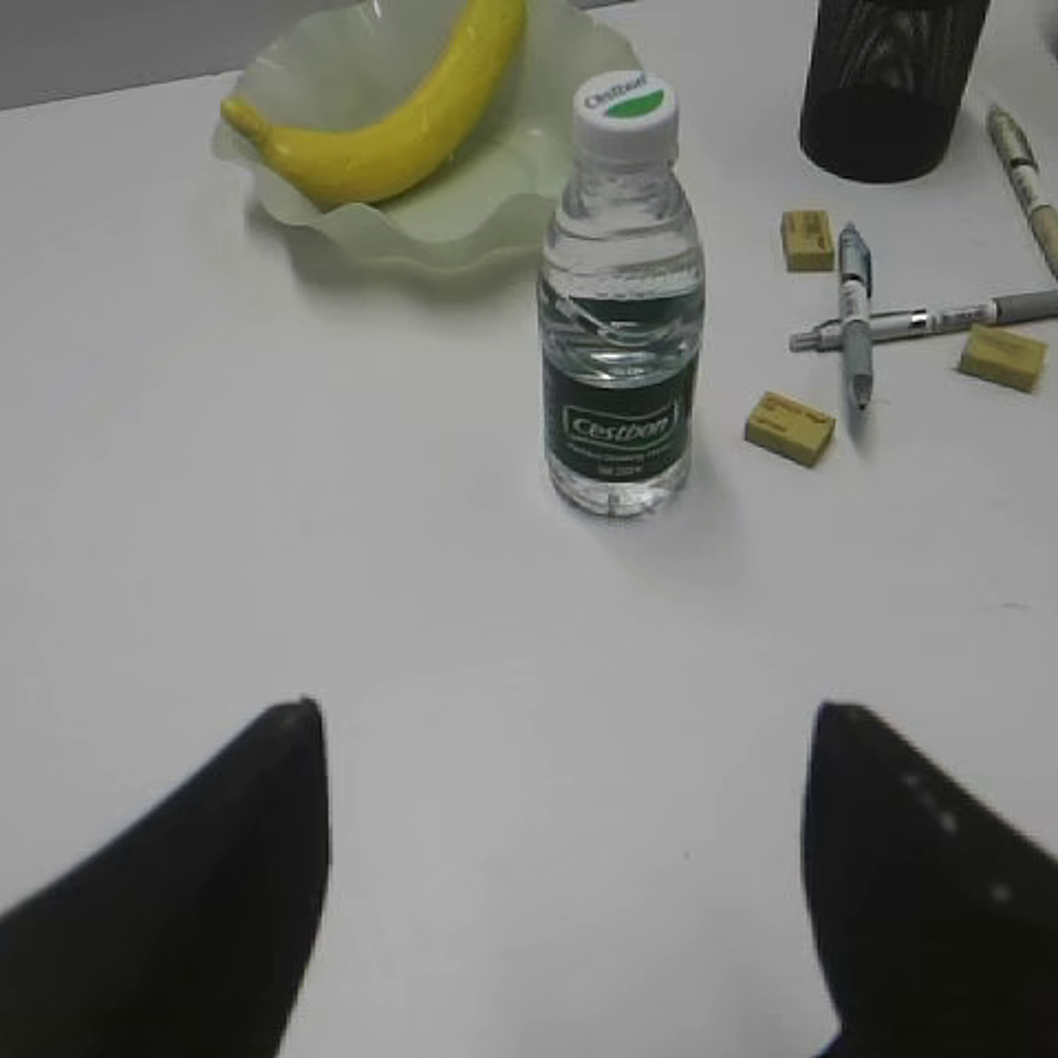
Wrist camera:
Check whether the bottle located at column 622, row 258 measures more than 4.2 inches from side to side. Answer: nope
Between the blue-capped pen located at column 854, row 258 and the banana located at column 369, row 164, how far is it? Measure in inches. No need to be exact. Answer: 10
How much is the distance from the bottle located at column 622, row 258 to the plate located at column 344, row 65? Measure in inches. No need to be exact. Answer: 13
